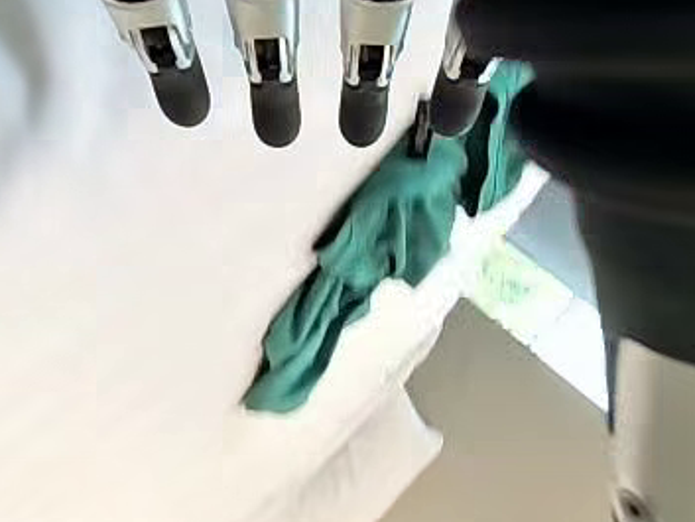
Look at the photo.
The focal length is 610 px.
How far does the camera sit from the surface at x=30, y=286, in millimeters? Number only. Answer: 267
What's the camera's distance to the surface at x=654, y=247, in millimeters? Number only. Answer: 62
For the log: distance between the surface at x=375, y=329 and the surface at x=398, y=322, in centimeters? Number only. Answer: 8.8
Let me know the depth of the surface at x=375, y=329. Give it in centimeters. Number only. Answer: 83.3
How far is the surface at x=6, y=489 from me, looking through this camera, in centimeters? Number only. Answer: 37.2
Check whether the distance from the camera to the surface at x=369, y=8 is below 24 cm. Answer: yes
